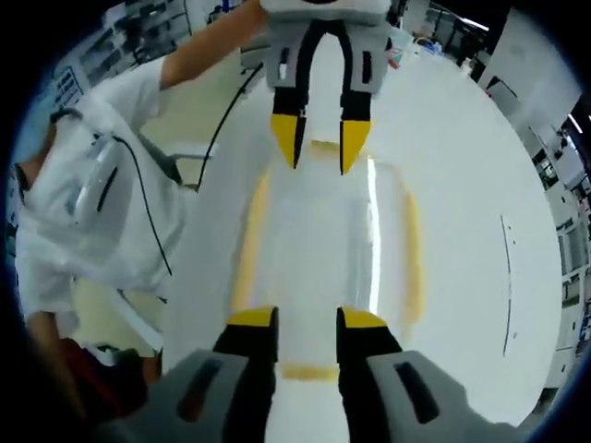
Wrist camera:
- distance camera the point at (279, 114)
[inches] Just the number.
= 5
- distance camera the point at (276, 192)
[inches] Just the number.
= 10
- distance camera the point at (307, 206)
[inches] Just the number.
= 10
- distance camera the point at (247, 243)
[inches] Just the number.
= 9
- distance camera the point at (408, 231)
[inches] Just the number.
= 9
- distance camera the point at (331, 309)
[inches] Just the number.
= 8
